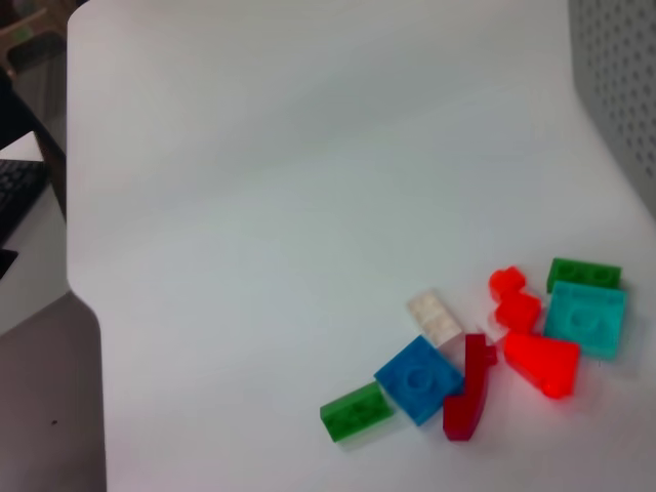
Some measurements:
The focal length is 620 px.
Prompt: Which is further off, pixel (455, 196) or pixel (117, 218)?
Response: Pixel (117, 218).

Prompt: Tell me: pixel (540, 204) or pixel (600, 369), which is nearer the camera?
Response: Pixel (600, 369) is closer.

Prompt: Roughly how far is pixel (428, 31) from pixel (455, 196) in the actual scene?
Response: About 16.3 centimeters, straight-line.

